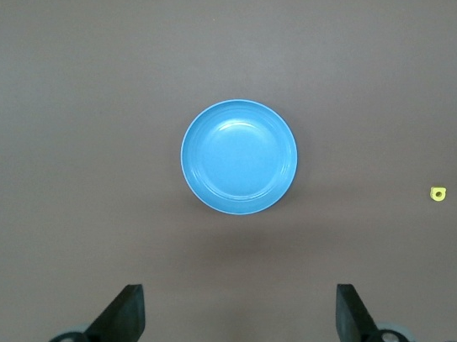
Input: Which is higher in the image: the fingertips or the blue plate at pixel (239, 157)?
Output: The blue plate at pixel (239, 157)
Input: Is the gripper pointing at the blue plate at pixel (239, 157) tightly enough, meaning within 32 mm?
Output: No
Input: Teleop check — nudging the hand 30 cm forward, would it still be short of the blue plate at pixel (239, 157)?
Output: Yes
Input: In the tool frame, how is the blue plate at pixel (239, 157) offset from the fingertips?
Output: Left: 30 mm; up: 45 mm; forward: 413 mm
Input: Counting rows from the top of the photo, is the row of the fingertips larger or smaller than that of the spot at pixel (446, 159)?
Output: Larger
